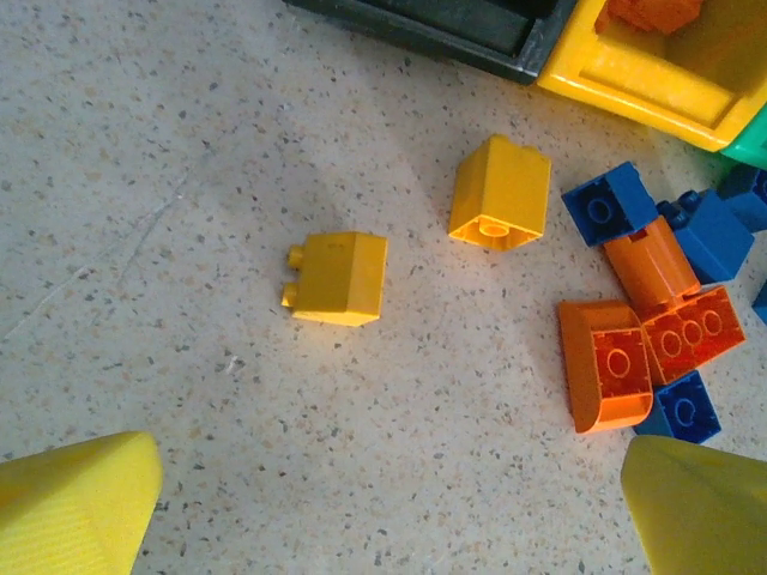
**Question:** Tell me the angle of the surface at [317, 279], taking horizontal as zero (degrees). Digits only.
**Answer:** 47

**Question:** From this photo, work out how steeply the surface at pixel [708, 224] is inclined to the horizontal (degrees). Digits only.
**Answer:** 1

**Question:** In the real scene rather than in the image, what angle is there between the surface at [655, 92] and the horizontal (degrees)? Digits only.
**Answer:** 43

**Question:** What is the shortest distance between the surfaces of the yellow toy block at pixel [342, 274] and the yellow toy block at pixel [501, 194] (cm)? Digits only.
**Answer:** 4

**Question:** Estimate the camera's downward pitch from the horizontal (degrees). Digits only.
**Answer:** 69

